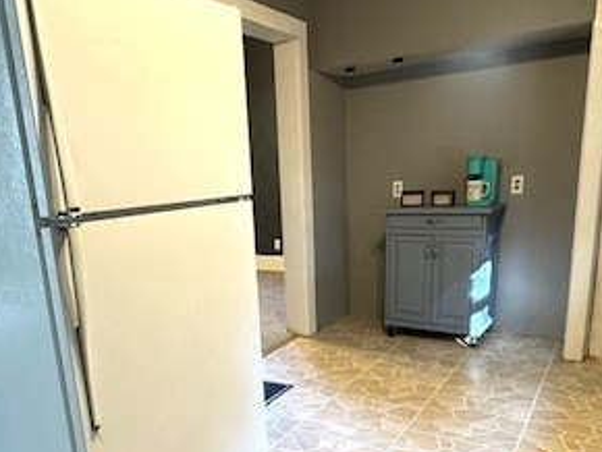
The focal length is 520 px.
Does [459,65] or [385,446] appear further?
[459,65]

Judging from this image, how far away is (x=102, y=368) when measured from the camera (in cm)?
134

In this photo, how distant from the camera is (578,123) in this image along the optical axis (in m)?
3.69

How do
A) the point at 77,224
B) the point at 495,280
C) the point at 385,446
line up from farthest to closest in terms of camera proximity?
the point at 495,280 > the point at 385,446 > the point at 77,224

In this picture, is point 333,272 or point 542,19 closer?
point 542,19

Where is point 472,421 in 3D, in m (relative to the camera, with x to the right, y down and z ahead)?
(0.84, 0.99, 2.55)

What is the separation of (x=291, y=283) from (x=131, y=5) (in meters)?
2.86

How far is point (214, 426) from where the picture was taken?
5.74 feet

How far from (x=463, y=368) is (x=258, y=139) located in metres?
3.92

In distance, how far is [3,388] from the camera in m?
1.43

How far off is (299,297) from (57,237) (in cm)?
293

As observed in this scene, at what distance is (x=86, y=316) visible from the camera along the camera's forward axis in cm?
128

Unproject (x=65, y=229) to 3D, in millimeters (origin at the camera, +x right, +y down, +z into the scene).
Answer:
(-578, 14, 1241)

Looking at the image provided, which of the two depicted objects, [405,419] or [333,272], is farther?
[333,272]

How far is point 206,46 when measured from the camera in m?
1.74

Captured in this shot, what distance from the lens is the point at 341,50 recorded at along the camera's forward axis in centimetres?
399

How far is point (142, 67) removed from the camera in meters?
1.49

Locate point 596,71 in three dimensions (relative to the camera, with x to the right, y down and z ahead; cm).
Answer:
(163, -82, 331)

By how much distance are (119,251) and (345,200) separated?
10.5 ft

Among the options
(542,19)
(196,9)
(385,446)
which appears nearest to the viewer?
(196,9)

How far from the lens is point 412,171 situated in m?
4.24

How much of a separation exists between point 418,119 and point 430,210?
0.82 m

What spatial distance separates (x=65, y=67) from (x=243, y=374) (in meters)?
1.18
